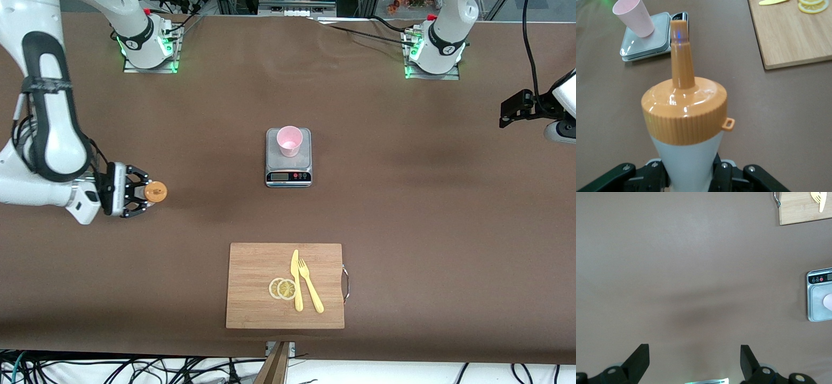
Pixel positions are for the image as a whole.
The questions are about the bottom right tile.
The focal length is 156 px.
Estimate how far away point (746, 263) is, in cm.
57.0
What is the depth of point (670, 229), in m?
0.537
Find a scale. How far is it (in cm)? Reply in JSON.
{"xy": [818, 300], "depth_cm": 57.3}
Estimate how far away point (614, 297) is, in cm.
58.0
